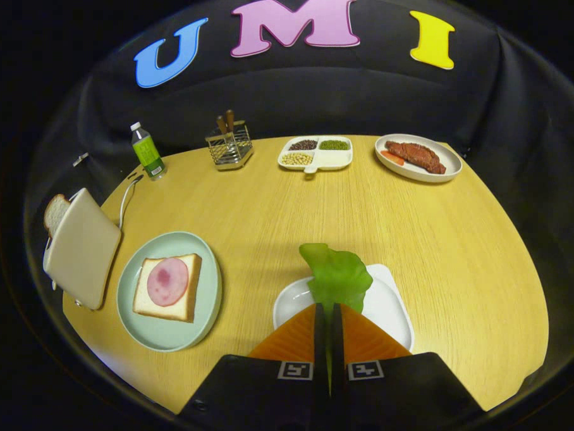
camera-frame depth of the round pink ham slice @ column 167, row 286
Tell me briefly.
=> About 23.3 centimetres.
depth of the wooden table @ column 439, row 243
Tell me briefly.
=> About 22.9 centimetres.
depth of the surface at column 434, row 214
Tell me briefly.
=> About 27.0 centimetres.
